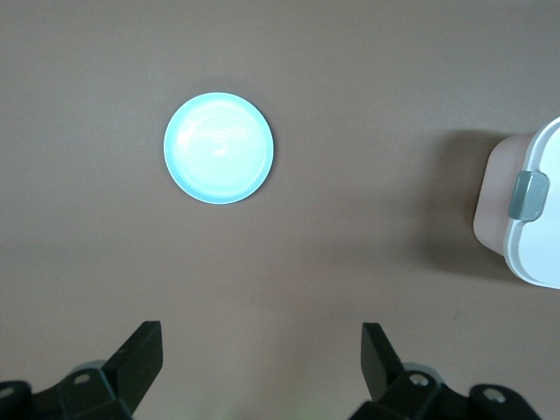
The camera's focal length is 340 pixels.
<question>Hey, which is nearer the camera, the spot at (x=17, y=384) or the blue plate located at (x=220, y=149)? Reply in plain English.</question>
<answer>Comparing the spot at (x=17, y=384) with the blue plate located at (x=220, y=149), the nearer to the camera is the spot at (x=17, y=384).</answer>
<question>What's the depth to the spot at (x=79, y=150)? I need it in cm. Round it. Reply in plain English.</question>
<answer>The spot at (x=79, y=150) sits 59 centimeters from the camera.</answer>
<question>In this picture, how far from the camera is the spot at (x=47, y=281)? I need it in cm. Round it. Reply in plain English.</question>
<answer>The spot at (x=47, y=281) lies at roughly 63 centimeters from the camera.</answer>
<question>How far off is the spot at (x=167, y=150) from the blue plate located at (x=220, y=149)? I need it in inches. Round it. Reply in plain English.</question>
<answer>From the blue plate located at (x=220, y=149) to the spot at (x=167, y=150) it is 3 inches.</answer>
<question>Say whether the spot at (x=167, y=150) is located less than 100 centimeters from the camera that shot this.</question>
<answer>Yes</answer>
